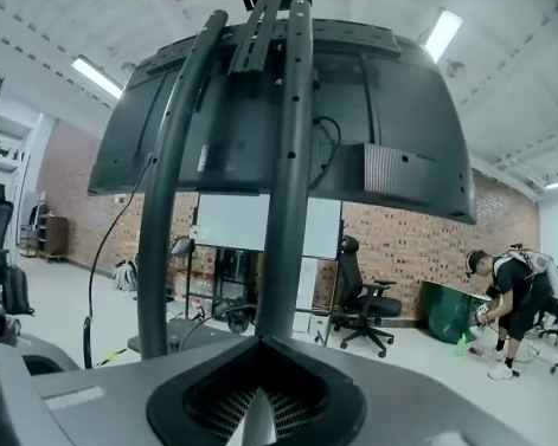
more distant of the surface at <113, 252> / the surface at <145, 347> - the surface at <113, 252>
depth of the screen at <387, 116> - 35.1cm
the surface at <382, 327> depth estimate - 181.5cm
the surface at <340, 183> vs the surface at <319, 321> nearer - the surface at <340, 183>
